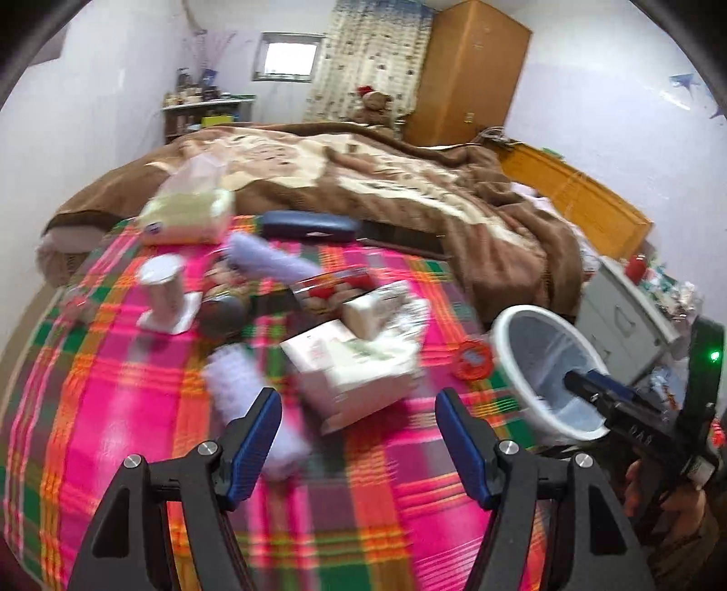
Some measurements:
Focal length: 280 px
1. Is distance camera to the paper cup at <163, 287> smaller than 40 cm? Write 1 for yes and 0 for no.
1
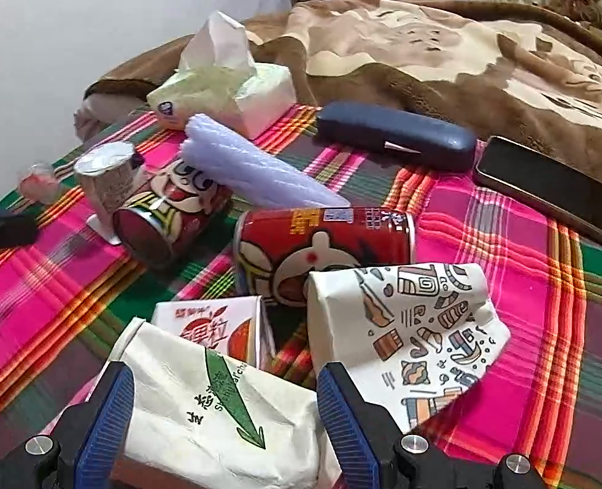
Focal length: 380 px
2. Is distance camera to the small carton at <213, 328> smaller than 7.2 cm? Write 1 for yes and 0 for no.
0
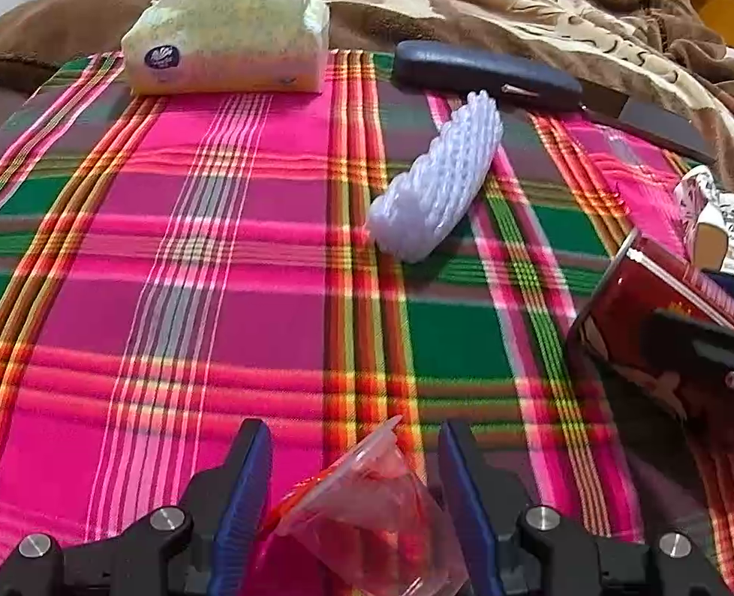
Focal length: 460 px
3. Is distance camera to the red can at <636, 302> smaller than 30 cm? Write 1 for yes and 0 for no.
1
